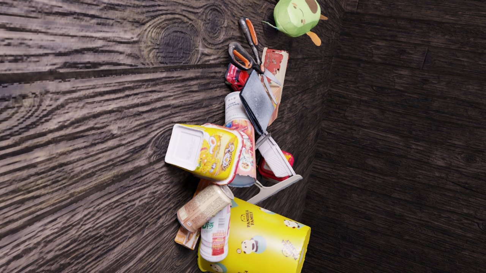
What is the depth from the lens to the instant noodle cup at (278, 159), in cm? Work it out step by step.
Edge pixels: (266, 139), (290, 176)
True span parallel to the image plane: about 14.4 cm
Apparent span = sqrt((290 - 266)^2 + (176 - 139)^2) = 44 px
Focal length: about 350 px
Depth = focal length * true span / apparent span = 350 * 14.4 / 44 = 114.5 cm
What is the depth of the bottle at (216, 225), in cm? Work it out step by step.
Edge pixels: (229, 199), (223, 259)
True span parallel to the image plane: about 14.2 cm
Apparent span = sqrt((229 - 223)^2 + (259 - 199)^2) = 60 px
Depth = focal length * true span / apparent span = 350 * 14.2 / 60 = 82.8 cm
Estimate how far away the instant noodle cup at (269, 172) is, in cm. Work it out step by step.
Edge pixels: (257, 165), (292, 165)
True span parallel to the image plane: about 13.3 cm
Apparent span = 292 - 257 = 35 px
Depth = focal length * true span / apparent span = 350 * 13.3 / 35 = 133.0 cm
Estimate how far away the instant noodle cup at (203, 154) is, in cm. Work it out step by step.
Edge pixels: (169, 140), (239, 161)
True span parallel to the image plane: about 14.1 cm
Apparent span = sqrt((239 - 169)^2 + (161 - 140)^2) = 73 px
Depth = focal length * true span / apparent span = 350 * 14.1 / 73 = 67.6 cm
